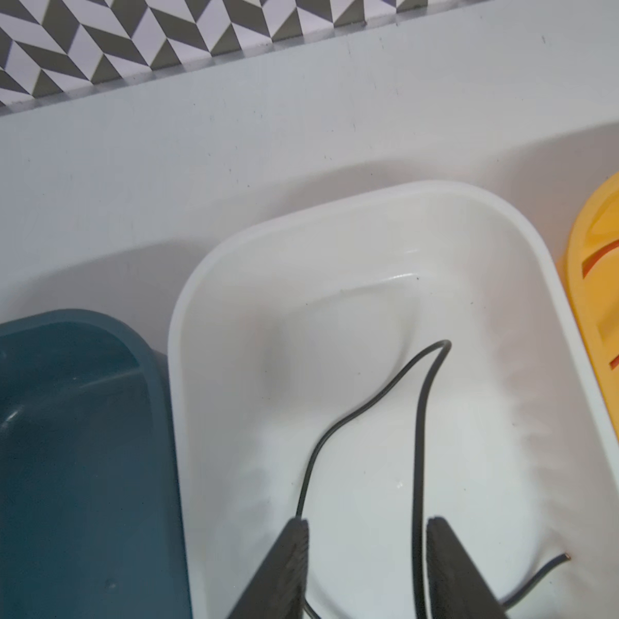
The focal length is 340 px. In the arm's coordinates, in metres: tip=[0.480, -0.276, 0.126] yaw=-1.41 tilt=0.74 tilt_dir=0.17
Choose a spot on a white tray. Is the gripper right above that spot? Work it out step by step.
White tray: pixel (361, 257)
Where the gripper would land: (355, 490)
Gap right in the image: about 0.005 m
Gap up in the image: about 0.114 m
Image right, in the arm's axes = (cos(yaw), sin(yaw)) = (cos(-1.41), sin(-1.41)) = (0.160, -0.987)
Image up, in the arm's axes = (-sin(yaw), cos(yaw)) = (0.987, 0.160)
Move = gap right * image right + gap up * image up = 0.005 * (0.160, -0.987) + 0.114 * (0.987, 0.160) = (0.113, 0.013) m
Target = tip + move = (0.480, -0.276) + (0.113, 0.013) = (0.593, -0.263) m
Distance to move = sqrt(0.113^2 + 0.013^2) = 0.114 m
Lined up (within 0.02 m)? 0.114 >= 0.02, so no
